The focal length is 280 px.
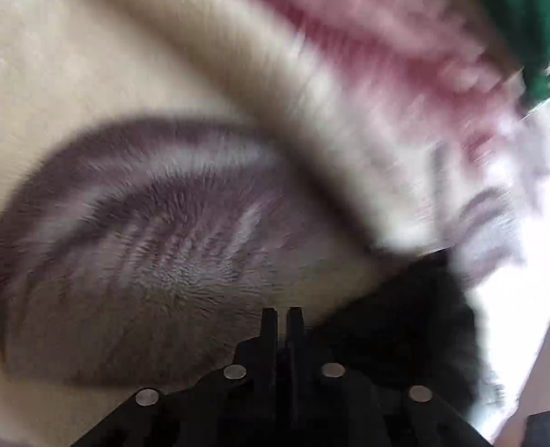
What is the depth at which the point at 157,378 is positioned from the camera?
0.329 ft

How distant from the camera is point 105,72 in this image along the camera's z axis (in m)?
0.101

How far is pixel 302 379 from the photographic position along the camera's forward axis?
2.73 inches

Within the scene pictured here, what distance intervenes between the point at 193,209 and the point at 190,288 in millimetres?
33

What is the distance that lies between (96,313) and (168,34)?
0.136m

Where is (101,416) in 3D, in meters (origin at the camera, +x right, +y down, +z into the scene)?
(-0.082, 0.089, 0.090)

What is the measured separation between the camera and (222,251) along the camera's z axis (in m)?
0.117

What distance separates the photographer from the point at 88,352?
91 millimetres

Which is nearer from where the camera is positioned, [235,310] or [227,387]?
[227,387]

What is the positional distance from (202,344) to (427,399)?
91 mm

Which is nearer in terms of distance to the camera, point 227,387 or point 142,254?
point 227,387

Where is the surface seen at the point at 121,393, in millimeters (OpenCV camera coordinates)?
(-69, 75, 95)

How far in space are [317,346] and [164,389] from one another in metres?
0.072

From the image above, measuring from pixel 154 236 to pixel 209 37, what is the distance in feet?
0.336

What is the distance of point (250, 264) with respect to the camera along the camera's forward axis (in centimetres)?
12.2

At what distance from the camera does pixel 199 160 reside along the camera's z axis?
0.416ft

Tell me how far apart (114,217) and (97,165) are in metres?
0.024

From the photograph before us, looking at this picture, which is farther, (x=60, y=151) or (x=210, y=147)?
(x=210, y=147)

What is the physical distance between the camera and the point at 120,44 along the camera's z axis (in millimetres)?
101

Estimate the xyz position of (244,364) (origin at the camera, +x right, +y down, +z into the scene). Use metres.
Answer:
(-0.009, 0.041, 0.074)

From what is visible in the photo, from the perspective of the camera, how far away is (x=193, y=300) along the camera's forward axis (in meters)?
0.111
